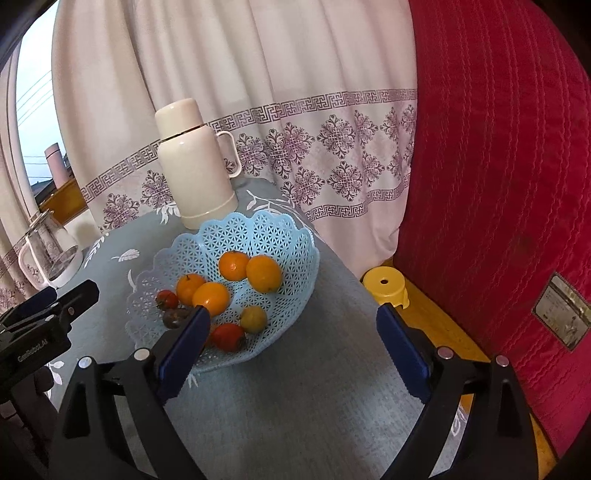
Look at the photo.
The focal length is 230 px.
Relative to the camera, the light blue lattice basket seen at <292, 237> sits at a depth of 25.3 centimetres.
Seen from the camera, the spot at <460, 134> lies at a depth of 59.3 centimetres.
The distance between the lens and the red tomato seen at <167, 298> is 22.1 centimetres.
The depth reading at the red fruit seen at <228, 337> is 17.5 centimetres.
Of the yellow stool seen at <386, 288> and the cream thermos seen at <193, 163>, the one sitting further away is the yellow stool.
